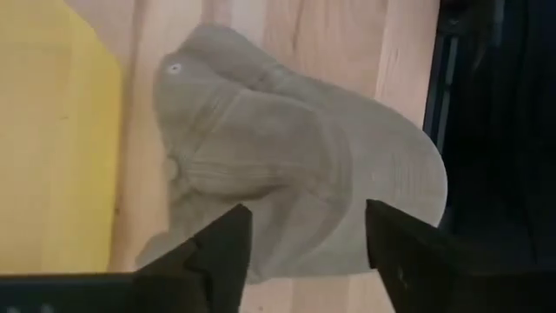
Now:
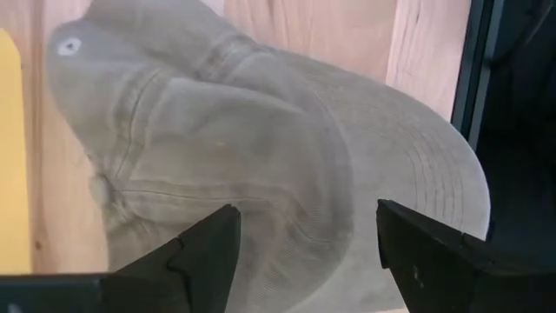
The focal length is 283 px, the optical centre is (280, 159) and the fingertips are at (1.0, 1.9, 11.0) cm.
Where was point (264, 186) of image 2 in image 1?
[287, 168]
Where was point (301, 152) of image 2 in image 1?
[314, 143]
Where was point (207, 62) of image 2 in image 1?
[258, 80]
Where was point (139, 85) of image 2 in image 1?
[220, 94]
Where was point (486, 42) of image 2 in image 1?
[446, 74]
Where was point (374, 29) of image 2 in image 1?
[366, 61]
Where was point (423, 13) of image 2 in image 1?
[401, 52]
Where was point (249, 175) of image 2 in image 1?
[279, 158]
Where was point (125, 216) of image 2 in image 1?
[185, 189]
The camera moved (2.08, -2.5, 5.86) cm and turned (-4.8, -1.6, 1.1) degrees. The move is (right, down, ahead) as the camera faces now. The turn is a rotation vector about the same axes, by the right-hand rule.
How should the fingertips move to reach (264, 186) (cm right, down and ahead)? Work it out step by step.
Match in image 1: (287, 168)
Lens distortion: small
Without the rotation = (287, 168) rotated by (4.8, 1.6, -1.1) degrees = (295, 144)
Shift in y = 144 - 186 = -42 px
Pixels from centre = 144 - 159 = -15 px
Depth = (focal length * move down - pixels from centre * move ahead) / shift = (283 * (-2.5) - (-15) * 5.86) / (-42) = (-707.5 - (-87.9)) / (-42) = -619.6 / (-42) = 14.8 cm
Right of the camera = (x - centre x) * depth / focal length = (264 - 280) * 14.8 / 283 = -0.8 cm
Down from the camera = (y - centre y) * depth / focal length = (186 - 159) * 14.8 / 283 = 1.4 cm
From the fingertips = (right, down, depth) - fingertips = (-0.8, 1.4, 14.8) - (1.0, 1.9, 11.0) = (-1.8, -0.5, 3.8) cm
Would closing now pinch that exact spot? no
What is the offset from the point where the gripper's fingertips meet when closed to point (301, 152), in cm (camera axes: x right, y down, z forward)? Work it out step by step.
Match in image 1: (314, 143)
Lens distortion: small
Without the rotation = (314, 143) rotated by (4.8, 1.6, -1.1) degrees = (322, 118)
Shift in y = 118 - 152 = -34 px
Pixels from centre = 118 - 159 = -41 px
Depth = (focal length * move down - pixels from centre * move ahead) / shift = (283 * (-2.5) - (-41) * 5.86) / (-34) = (-707.5 - (-240.26)) / (-34) = -467.24 / (-34) = 13.7 cm
Right of the camera = (x - centre x) * depth / focal length = (301 - 280) * 13.7 / 283 = 1.0 cm
Down from the camera = (y - centre y) * depth / focal length = (152 - 159) * 13.7 / 283 = -0.3 cm
From the fingertips = (right, down, depth) - fingertips = (1.0, -0.3, 13.7) - (1.0, 1.9, 11.0) = (0.0, -2.2, 2.7) cm
Would closing now pinch that exact spot? no
